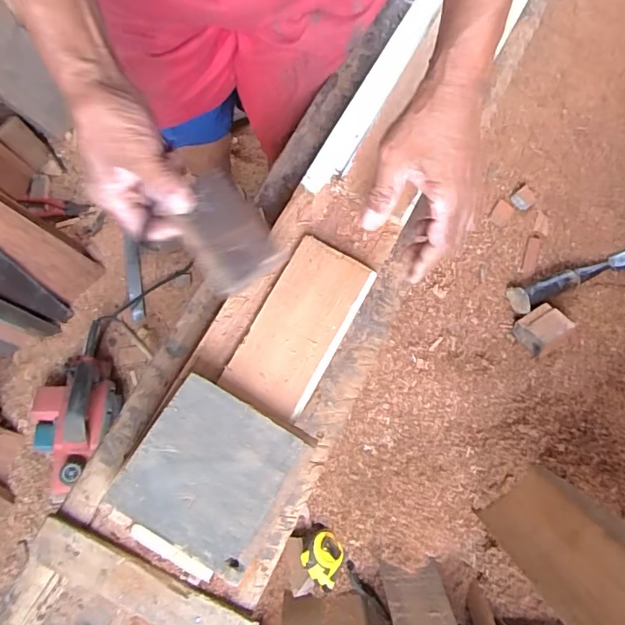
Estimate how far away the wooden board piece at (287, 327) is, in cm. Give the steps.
Opposite edges: (339, 251), (255, 403)
True size ≈ 14.8 cm
Apparent size = sqrt((339 - 255)^2 + (403 - 251)^2) = 174 px
Focal length ≈ 470 px
Distance = focal length * true size / apparent size = 470 * 14.8 / 174 = 40.0 cm
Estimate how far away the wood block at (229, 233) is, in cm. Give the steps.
Opposite edges: (196, 177), (259, 279)
True size ≈ 9.7 cm
Apparent size = sqrt((259 - 196)^2 + (279 - 177)^2) = 120 px
Distance = focal length * true size / apparent size = 470 * 9.7 / 120 = 38.0 cm
